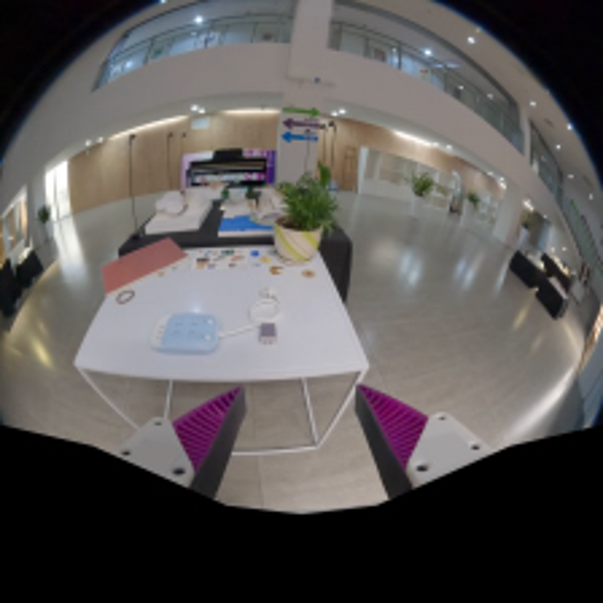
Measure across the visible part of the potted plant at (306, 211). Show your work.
True size ≈ 16.6 cm
Edge pixels: (286, 211), (335, 211)
Size in pixels = 335 − 286 = 49 px
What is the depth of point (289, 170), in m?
3.509
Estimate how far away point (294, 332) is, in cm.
61.1
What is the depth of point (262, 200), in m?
1.238
